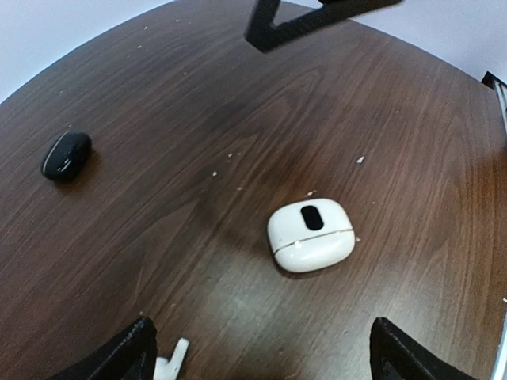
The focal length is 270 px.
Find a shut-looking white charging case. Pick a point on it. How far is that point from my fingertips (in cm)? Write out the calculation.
Where the fingertips would meet: pixel (263, 336), depth ~ 9.3 cm
Shut-looking white charging case: pixel (310, 234), depth ~ 15.6 cm
Ahead = object depth - fingertip depth = 15.6 - 9.3 = 6.3 cm
Right of the fingertips ~ 2.9 cm
Down from the fingertips ~ -3.1 cm
Total distance = sqrt(ahead**2 + right**2 + down**2) = sqrt(6.3**2 + 2.9**2 + (-3.1)**2) = 7.6 cm
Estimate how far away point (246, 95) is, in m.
0.264
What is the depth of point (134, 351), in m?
0.074
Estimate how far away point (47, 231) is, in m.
0.173
